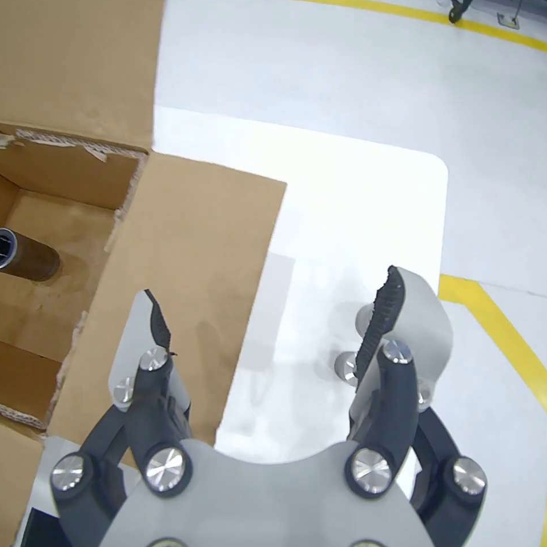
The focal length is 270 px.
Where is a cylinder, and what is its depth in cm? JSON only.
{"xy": [19, 257], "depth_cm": 30.9}
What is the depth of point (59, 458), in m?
0.319
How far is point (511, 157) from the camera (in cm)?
106.3
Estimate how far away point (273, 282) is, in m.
0.367
